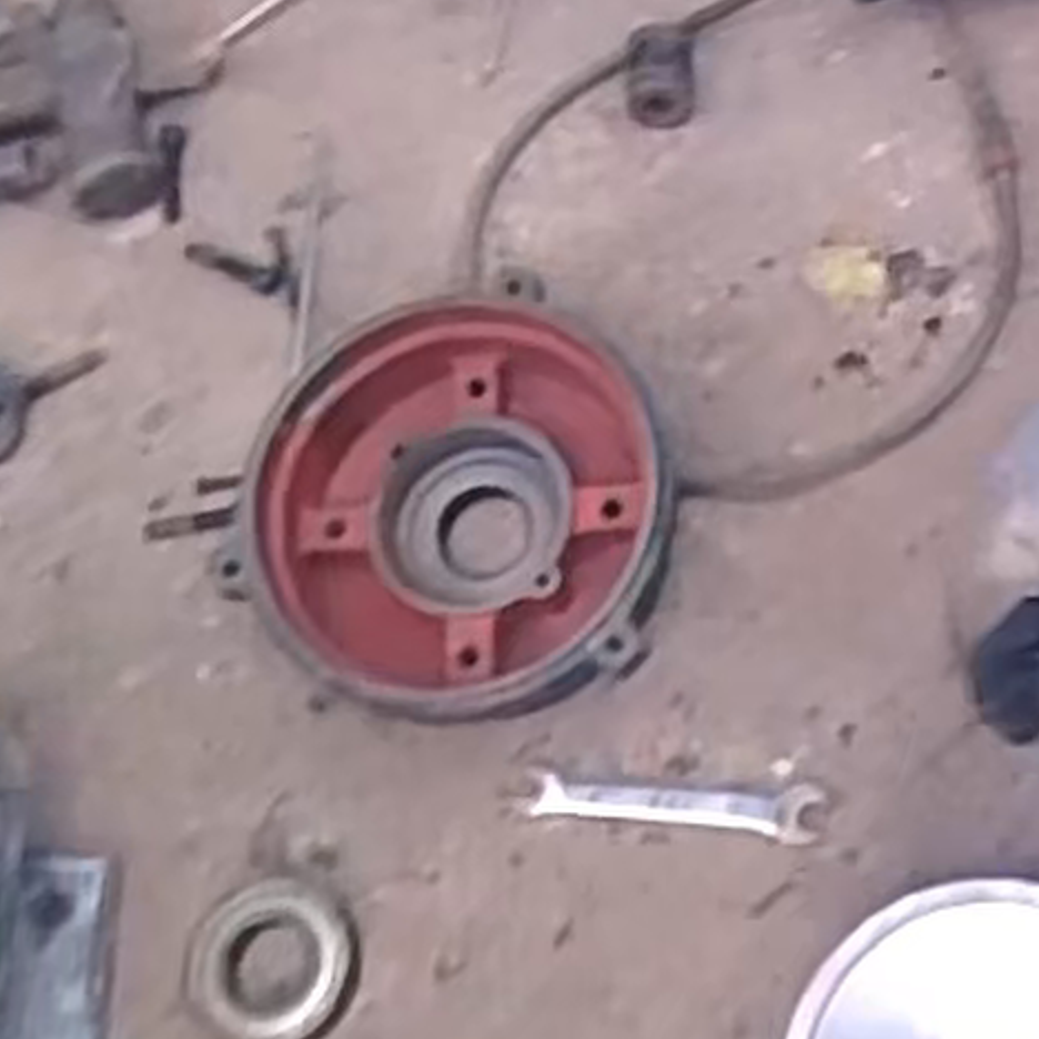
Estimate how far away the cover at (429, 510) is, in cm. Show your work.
Edges: (234, 510), (676, 510)
Actual size across the view ≈ 17.0 cm
Size in the image = 676 − 234 = 442 px
Focal length ≈ 1730 px
Depth = focal length × actual size ÷ size in the image = 1730 × 17.0 ÷ 442 = 66.5 cm
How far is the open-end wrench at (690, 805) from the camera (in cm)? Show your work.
Edges: (521, 801), (824, 815)
Actual size across the view ≈ 11.3 cm
Size in the image = √((824 − 521)² + (815 − 801)²) = 303 px
Depth = focal length × actual size ÷ size in the image = 1730 × 11.3 ÷ 303 = 64.5 cm
